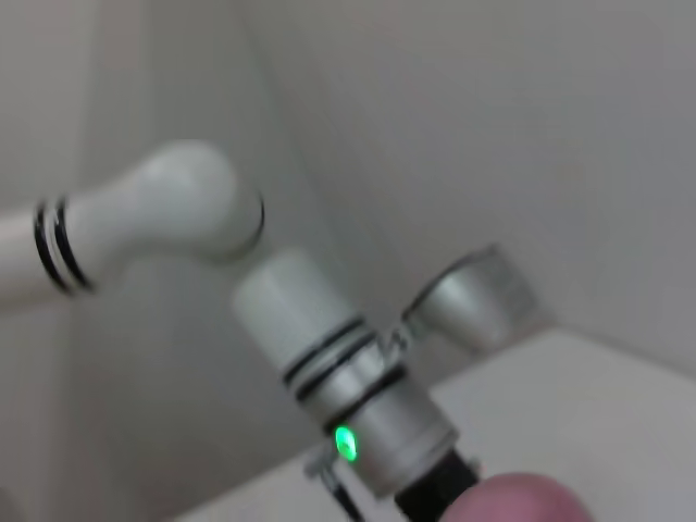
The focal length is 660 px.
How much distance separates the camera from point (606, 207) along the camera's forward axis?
2.105 ft

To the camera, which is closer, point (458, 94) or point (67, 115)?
point (458, 94)

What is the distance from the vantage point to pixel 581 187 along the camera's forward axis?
0.660m

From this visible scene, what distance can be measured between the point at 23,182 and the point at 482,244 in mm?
754

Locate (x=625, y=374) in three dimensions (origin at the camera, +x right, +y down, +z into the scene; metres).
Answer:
(0.286, 0.119, 0.703)

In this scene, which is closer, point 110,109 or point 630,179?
point 630,179

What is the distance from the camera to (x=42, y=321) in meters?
1.235

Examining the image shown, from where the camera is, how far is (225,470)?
1.409m

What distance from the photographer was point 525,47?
0.640 m

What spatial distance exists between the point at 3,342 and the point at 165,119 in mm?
513

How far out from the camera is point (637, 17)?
1.678 feet

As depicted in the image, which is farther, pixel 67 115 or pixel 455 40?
pixel 67 115

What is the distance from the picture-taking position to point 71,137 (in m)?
1.102

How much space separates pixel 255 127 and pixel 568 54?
724mm

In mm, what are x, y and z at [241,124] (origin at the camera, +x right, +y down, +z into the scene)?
(-206, -251, 1198)

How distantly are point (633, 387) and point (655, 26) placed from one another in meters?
0.357

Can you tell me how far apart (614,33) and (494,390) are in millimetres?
410

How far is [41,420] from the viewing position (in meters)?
1.287

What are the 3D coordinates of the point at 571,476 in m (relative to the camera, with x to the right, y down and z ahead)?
(0.190, 0.189, 0.586)

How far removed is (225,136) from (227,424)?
592 mm

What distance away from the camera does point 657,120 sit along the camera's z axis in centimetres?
53.3
